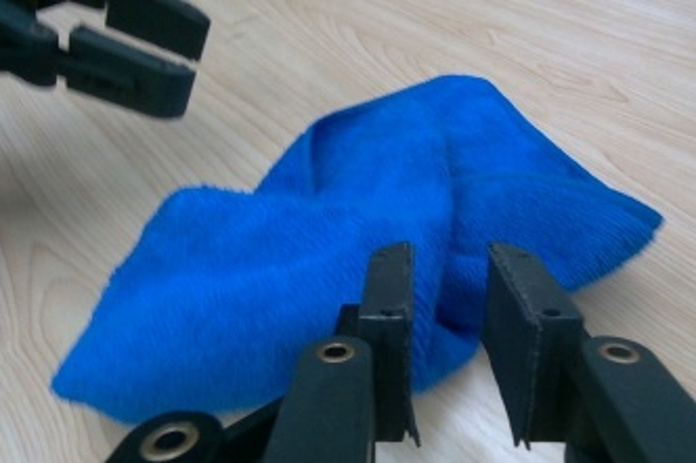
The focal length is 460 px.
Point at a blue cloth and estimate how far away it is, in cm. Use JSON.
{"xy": [424, 168], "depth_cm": 18.5}
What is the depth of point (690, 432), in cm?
5.3
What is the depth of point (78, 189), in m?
0.236
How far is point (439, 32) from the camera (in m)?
0.322
